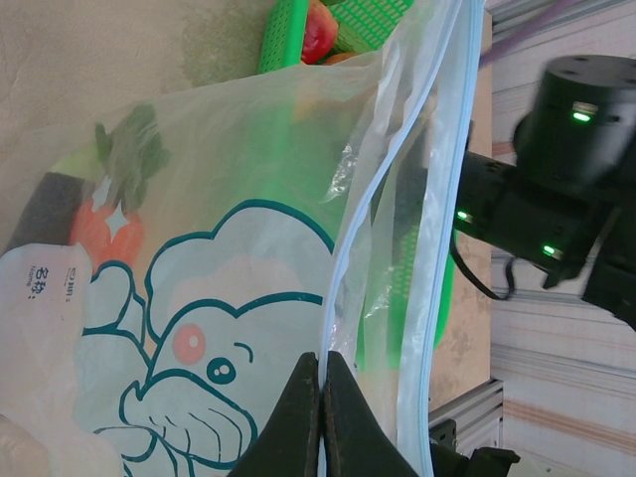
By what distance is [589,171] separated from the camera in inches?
8.07

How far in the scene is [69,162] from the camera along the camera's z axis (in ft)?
0.86

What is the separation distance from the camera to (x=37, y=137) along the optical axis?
0.25 m

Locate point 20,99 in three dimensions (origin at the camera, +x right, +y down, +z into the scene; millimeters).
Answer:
(-187, -87, 244)

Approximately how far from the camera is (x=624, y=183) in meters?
0.20

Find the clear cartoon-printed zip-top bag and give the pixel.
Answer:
(199, 248)

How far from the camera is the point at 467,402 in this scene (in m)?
0.67

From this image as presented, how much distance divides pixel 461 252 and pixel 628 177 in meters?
0.47

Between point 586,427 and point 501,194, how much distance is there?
25.99 inches

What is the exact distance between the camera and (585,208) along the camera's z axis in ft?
0.72

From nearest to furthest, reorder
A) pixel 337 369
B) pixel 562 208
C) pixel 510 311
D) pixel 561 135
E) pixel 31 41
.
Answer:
pixel 337 369 → pixel 561 135 → pixel 562 208 → pixel 31 41 → pixel 510 311

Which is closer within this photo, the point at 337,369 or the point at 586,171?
the point at 337,369

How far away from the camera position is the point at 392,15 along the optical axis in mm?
407

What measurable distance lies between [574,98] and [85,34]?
310mm

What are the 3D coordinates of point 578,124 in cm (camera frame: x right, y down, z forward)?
(13.5, -5.7, 19.5)

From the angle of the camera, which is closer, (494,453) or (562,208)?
(562,208)

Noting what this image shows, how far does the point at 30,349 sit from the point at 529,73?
884mm

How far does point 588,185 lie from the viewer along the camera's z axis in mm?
209
